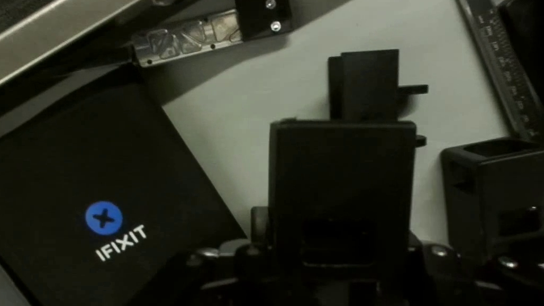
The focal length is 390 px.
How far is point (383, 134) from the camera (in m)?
0.129
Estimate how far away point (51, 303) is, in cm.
24.3
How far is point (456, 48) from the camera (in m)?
0.241
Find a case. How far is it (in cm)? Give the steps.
Position in the image: (86, 181)
Endpoints: (5, 266), (181, 139)
Size in the image = √((181 - 5)² + (266 - 139)²) = 217 px
Actual size ≈ 13.1 cm
Depth = focal length · actual size / size in the image = 390 · 13.1 / 217 = 23.5 cm
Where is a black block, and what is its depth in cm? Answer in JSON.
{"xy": [342, 181], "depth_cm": 13.3}
